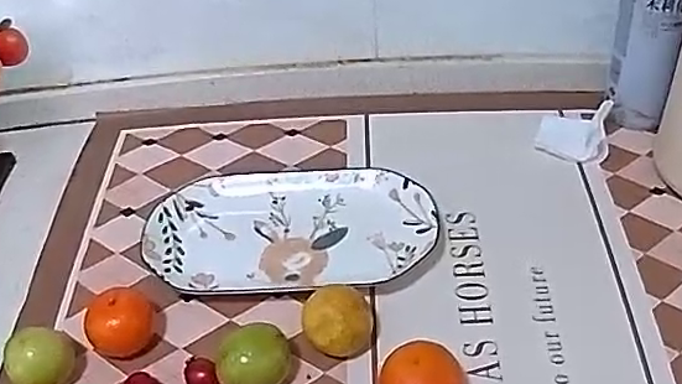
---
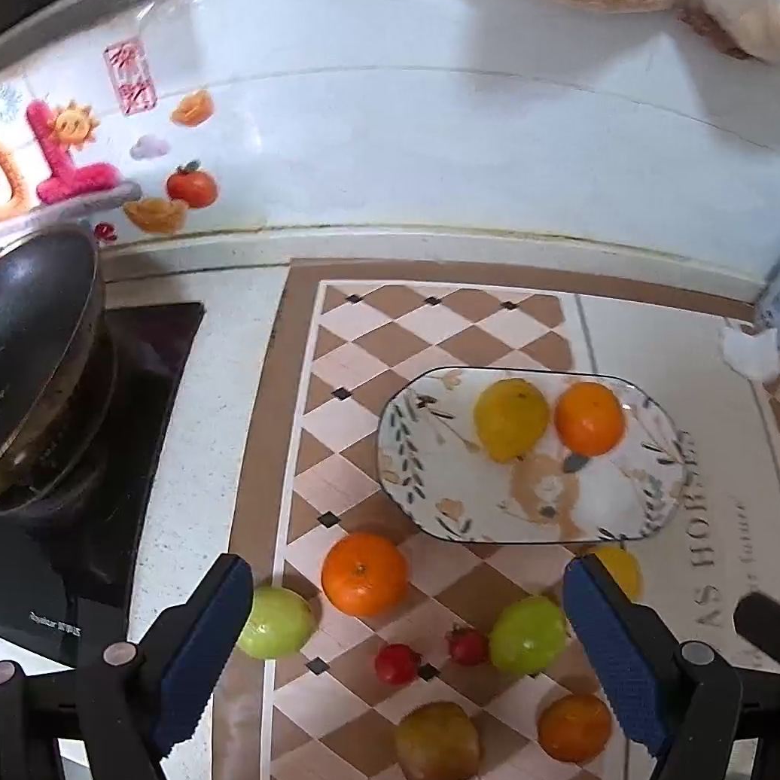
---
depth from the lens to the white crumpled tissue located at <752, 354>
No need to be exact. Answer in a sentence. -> The white crumpled tissue located at <752, 354> sits about 45 centimeters away.
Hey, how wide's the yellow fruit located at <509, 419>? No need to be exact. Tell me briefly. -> About 6 centimeters, judging by the image.
